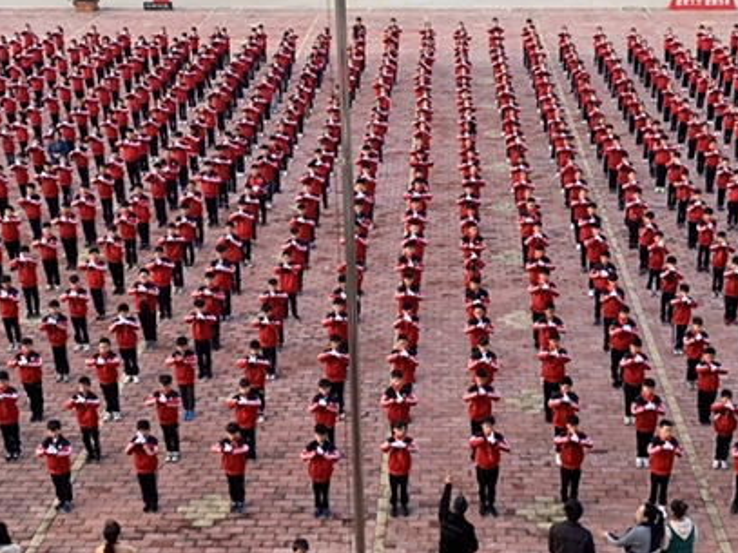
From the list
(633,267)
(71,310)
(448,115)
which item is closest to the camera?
(71,310)

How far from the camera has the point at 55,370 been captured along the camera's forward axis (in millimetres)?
14320

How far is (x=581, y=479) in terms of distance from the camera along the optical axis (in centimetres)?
1179

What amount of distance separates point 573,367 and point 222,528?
208 inches

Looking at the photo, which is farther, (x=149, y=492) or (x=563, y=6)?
(x=563, y=6)

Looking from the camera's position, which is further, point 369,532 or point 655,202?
point 655,202

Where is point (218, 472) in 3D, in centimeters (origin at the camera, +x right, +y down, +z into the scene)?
(-163, 213, 1219)

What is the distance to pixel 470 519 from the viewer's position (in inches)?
442

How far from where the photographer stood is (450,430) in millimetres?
12851

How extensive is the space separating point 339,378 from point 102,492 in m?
2.80

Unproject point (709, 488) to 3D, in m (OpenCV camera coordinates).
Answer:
(3.61, 2.25, 11.61)

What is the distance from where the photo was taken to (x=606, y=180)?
826 inches

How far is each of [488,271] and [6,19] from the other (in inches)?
957

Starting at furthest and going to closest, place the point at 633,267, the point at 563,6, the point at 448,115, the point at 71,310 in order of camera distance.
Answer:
the point at 563,6, the point at 448,115, the point at 633,267, the point at 71,310

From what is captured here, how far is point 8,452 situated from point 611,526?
657cm

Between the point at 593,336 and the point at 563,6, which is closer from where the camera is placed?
the point at 593,336

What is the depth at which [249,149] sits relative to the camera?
22310 millimetres

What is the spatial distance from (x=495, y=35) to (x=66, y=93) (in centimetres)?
1062

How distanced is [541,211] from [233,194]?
555 cm

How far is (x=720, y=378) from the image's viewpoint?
13481 mm

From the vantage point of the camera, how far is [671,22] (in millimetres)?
34199

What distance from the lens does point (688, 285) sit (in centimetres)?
1553

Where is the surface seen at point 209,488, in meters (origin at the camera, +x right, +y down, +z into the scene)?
(-1.68, 2.25, 11.89)
